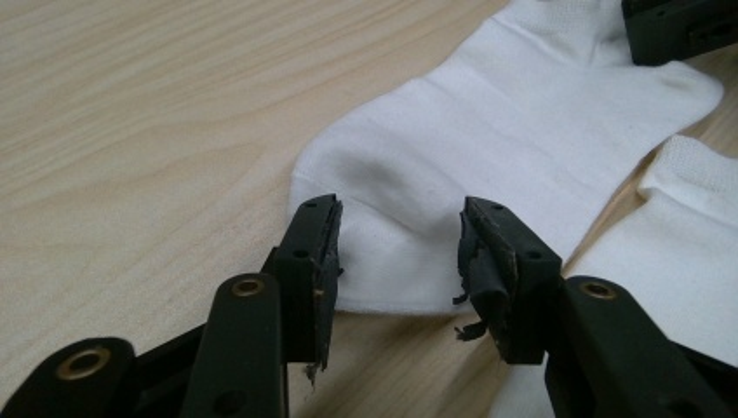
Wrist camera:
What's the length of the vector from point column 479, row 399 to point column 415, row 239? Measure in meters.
Measured in 3D, the distance from point column 479, row 399 to point column 415, row 239 is 0.046 m.
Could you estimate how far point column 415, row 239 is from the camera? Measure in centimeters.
From the lens, point column 415, row 239 is about 10.0 cm away.
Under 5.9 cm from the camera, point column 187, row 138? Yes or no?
no
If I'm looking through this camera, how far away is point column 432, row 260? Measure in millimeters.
In camera coordinates, point column 432, row 260 has a depth of 98 mm.
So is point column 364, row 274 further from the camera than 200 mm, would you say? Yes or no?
no
